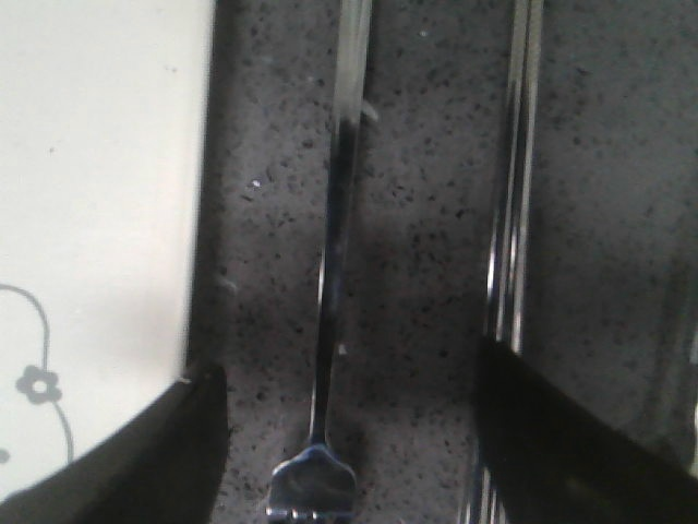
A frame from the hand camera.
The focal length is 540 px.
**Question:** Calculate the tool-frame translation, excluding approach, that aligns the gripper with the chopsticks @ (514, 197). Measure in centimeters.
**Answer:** Shift 4.5 centimeters to the right and 3.0 centimeters up.

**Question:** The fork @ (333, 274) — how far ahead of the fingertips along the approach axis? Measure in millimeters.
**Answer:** 45 millimeters along the approach axis.

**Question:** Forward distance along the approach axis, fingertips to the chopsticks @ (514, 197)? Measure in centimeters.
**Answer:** That'd be 5.4 centimeters.

